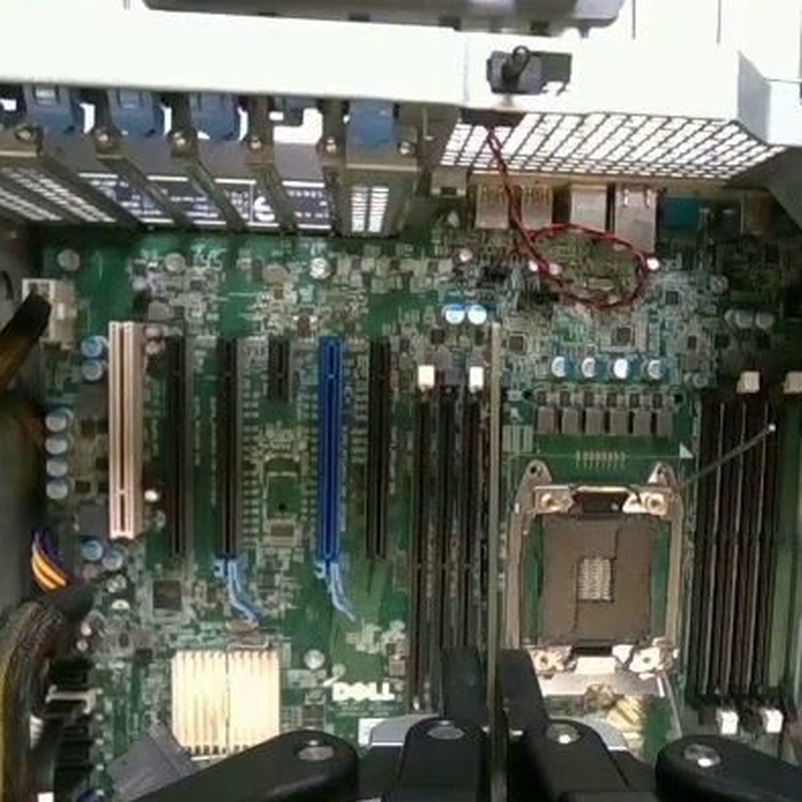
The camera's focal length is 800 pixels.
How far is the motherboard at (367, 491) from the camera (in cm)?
34.3
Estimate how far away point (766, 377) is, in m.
0.349
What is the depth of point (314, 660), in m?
0.342
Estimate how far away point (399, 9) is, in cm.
34.3
